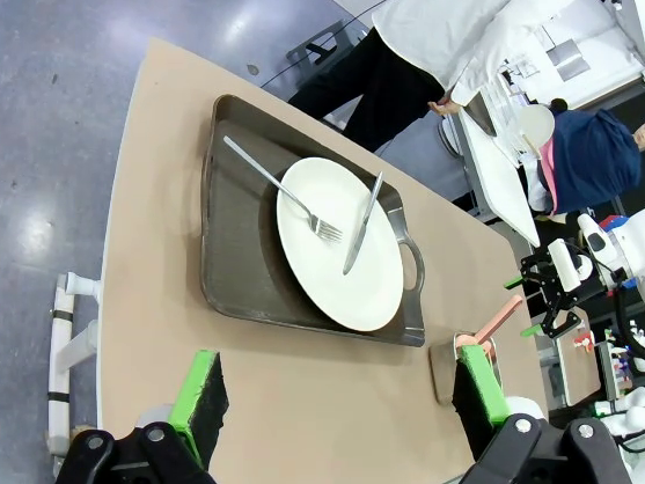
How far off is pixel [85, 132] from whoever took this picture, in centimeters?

It's 121.1 centimeters away.

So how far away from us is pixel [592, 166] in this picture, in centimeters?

I'd estimate 187.0 centimeters.

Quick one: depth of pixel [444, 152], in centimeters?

Estimated at 375.7 centimeters.

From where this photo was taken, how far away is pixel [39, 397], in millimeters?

The depth is 863 millimeters.

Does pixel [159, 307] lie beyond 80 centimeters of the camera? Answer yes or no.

No.

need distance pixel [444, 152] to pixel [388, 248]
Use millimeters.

approx 3378 millimeters

